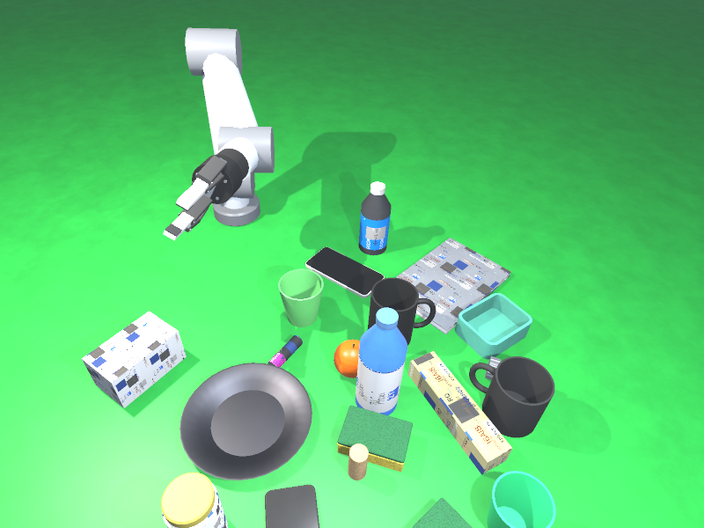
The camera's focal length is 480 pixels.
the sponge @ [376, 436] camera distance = 700 mm.
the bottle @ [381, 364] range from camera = 667 mm.
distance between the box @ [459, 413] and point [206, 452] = 375 mm.
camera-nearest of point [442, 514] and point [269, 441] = Point [442, 514].
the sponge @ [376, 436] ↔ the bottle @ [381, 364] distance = 116 mm.
